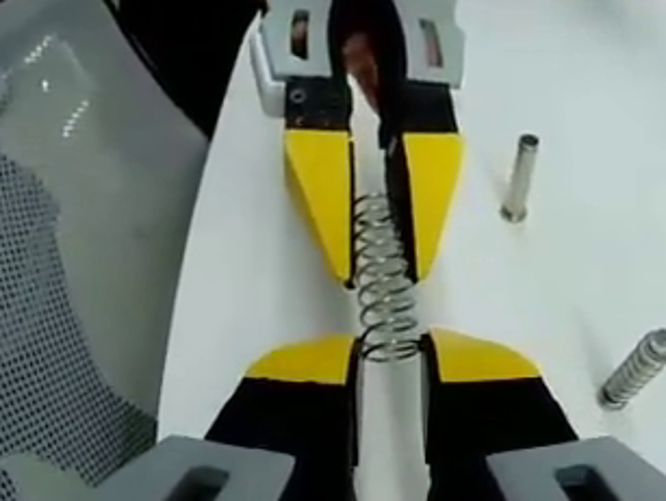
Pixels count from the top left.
### Does the point at (233, 493) lie beyond 130 mm of the camera?
no

### What is the distance between the camera and the point at (638, 207)?
256 mm

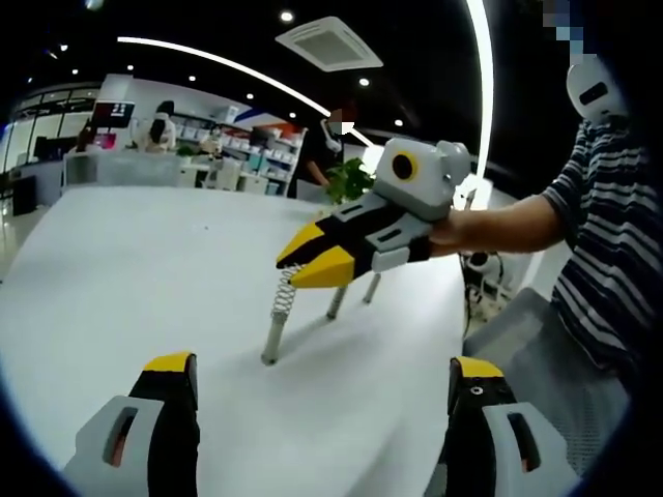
### Does the point at (412, 149) lie beyond 300 mm of the camera?
no

### What is the distance between the camera and the point at (275, 383)?
177 mm

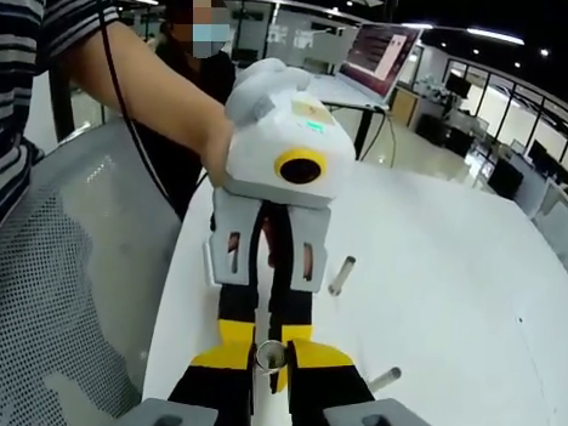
### Does the point at (221, 351) lie beyond 37 mm of the camera?
yes

### What is the distance between the camera and the point at (439, 84)?
3995 mm

